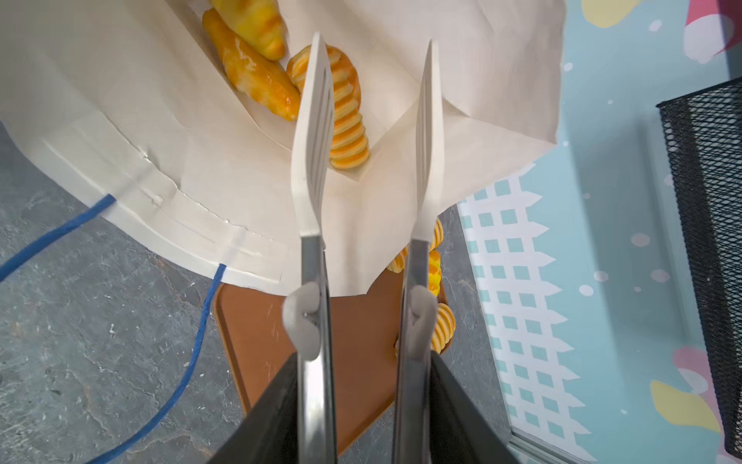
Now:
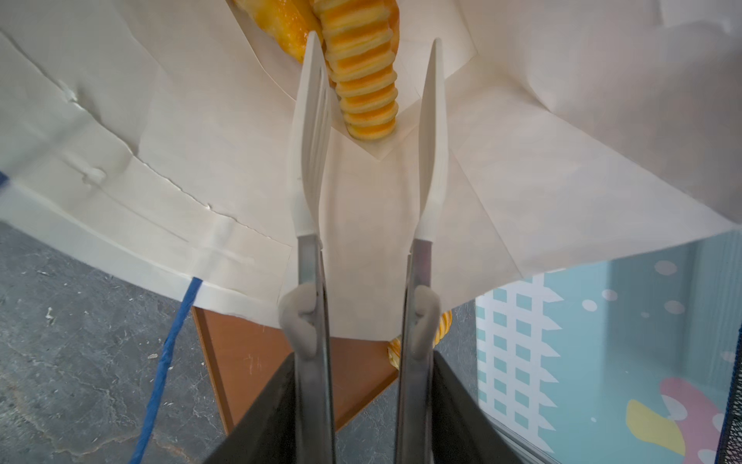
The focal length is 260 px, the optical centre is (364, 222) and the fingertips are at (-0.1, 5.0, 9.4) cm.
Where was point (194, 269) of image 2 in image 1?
[220, 259]
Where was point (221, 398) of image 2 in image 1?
[245, 404]
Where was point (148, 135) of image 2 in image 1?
[185, 176]
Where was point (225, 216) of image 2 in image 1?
[239, 226]
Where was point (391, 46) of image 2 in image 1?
[354, 96]
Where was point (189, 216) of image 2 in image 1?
[215, 226]
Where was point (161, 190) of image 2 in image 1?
[195, 210]
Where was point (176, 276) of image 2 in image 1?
[208, 263]
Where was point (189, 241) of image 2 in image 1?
[215, 242]
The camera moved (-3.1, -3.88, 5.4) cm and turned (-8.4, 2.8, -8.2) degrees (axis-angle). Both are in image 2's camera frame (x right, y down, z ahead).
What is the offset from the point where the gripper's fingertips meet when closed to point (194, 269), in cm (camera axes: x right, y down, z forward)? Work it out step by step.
Same point in image 1: (220, 259)
Lens distortion: small
With the camera's turn undone = (220, 259) rotated by (8.4, -2.8, 8.2) degrees = (202, 199)
Parallax in y = 199 - 269 = -70 px
Pixels from centre = 199 - 222 = -23 px
Depth = (focal length * move down - pixels from centre * move ahead) / parallax = (260 * (-3.88) - (-23) * 5.4) / (-70) = (-1008.8 - (-124.2)) / (-70) = -884.6 / (-70) = 12.6 cm
Right of the camera = (x - centre x) * depth / focal length = (194 - 364) * 12.6 / 260 = -8.2 cm
Down from the camera = (y - centre y) * depth / focal length = (269 - 222) * 12.6 / 260 = 2.3 cm
Offset = (right, down, depth) - fingertips = (-8.2, 2.3, 12.6) - (-0.1, 5.0, 9.4) = (-8.1, -2.7, 3.2) cm
Would the fingertips close on that exact spot? no
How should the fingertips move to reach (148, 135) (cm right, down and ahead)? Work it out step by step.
Same point in image 1: (185, 176)
Lens distortion: small
With the camera's turn undone = (185, 176) rotated by (8.4, -2.8, 8.2) degrees = (169, 104)
Parallax in y = 104 - 135 = -31 px
Pixels from centre = 104 - 222 = -118 px
Depth = (focal length * move down - pixels from centre * move ahead) / parallax = (260 * (-3.88) - (-118) * 5.4) / (-31) = (-1008.8 - (-637.2)) / (-31) = -371.6 / (-31) = 12.0 cm
Right of the camera ≈ -10.0 cm
Down from the camera ≈ -3.8 cm
Offset = (right, down, depth) - fingertips = (-10.0, -3.8, 12.0) - (-0.1, 5.0, 9.4) = (-9.9, -8.8, 2.6) cm
Would the fingertips close on that exact spot? no
